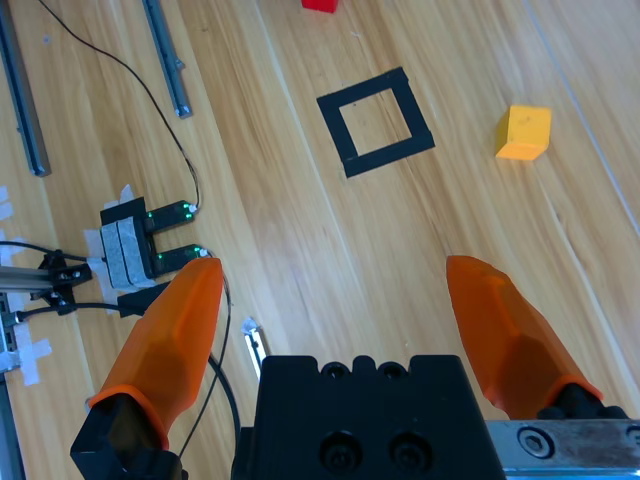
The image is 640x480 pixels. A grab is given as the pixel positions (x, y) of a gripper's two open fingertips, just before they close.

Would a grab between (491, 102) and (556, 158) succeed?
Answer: Yes

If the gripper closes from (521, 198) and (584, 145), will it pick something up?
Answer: No

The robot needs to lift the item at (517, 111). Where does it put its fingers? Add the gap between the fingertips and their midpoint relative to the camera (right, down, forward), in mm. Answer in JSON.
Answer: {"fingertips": [[481, 138], [552, 141]], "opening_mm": 72, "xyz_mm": [206, -113, 406]}

